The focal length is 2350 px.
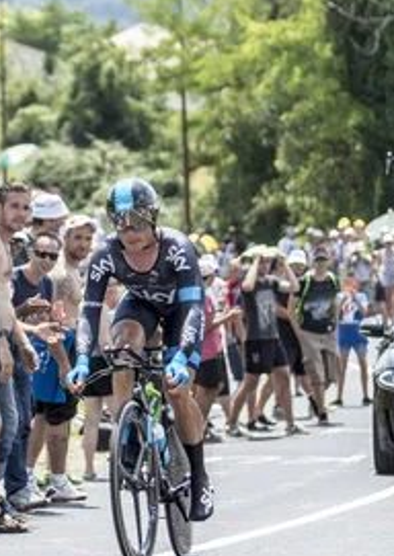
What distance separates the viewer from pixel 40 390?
16646 millimetres

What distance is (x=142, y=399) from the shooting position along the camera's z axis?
11.0 m

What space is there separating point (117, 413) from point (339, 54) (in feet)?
194

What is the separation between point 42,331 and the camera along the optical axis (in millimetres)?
15620

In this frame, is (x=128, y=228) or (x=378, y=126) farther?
(x=378, y=126)

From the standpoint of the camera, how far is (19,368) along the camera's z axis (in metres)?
14.8

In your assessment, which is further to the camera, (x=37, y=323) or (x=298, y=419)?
(x=298, y=419)

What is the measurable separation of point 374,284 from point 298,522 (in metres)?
22.0

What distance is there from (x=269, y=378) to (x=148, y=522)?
45.9ft

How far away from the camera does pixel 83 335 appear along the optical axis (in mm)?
11294

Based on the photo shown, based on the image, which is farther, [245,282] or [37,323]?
[245,282]

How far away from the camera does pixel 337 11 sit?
225 ft

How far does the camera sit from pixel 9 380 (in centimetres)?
1380

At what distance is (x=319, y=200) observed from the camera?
74.6m

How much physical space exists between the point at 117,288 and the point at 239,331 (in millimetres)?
4719

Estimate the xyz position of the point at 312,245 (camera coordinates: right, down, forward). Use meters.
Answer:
(1.43, -0.41, 29.10)

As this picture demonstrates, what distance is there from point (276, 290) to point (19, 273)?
947cm

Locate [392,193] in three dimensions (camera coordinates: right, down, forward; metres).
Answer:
(5.81, -2.50, 70.03)

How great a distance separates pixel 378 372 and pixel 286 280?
7435 millimetres

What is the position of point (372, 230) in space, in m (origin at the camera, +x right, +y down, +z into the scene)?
(4.41, -1.19, 59.30)

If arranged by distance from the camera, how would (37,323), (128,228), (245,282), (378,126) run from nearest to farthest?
(128,228) < (37,323) < (245,282) < (378,126)

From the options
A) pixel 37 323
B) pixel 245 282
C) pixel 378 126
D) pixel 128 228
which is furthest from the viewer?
pixel 378 126

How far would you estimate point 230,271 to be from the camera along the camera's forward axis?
2650 cm
